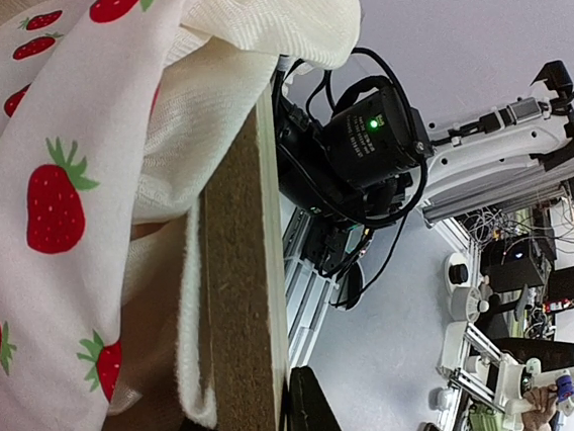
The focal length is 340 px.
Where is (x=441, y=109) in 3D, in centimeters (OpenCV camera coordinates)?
(29.4, -19.7, 58.9)

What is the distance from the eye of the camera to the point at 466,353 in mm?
744

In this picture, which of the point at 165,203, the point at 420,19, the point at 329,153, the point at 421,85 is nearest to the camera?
the point at 165,203

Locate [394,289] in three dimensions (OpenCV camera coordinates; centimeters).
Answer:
(21.1, 14.4, 64.2)

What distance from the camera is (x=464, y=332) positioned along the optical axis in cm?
71.9

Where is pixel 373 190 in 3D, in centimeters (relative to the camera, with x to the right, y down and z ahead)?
(7.5, -2.1, 29.3)

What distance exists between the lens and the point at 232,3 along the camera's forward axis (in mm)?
60

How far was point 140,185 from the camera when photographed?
61 millimetres

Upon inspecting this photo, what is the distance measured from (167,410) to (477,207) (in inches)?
29.77

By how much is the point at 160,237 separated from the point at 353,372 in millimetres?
548

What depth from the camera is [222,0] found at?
0.059 meters

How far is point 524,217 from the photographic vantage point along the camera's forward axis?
10.195 feet

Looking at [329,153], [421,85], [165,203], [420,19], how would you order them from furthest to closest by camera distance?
[421,85], [420,19], [329,153], [165,203]

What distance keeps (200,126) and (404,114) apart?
191 millimetres

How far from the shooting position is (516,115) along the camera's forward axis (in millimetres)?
262

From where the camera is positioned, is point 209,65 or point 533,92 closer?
point 209,65

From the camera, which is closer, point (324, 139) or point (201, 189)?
point (201, 189)

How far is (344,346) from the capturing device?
532 mm

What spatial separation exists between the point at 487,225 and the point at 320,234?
2554 mm

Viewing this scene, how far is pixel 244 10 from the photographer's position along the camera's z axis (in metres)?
0.062

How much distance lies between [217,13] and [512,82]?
62.6 cm

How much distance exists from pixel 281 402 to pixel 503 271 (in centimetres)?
276.2

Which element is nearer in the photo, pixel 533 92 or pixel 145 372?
pixel 145 372
